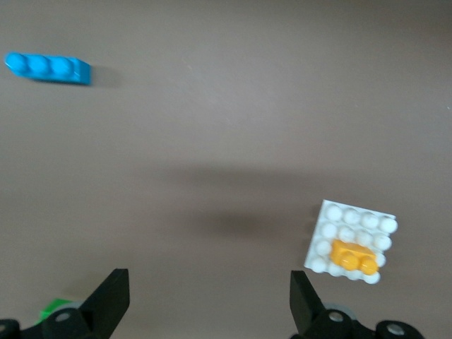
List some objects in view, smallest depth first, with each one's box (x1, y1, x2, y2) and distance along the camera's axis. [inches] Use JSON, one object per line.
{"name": "blue toy brick", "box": [5, 52, 90, 85], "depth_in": 14.9}
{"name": "orange toy brick", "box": [330, 239, 379, 275], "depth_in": 17.0}
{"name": "white toy brick plate", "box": [304, 200, 398, 284], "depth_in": 18.4}

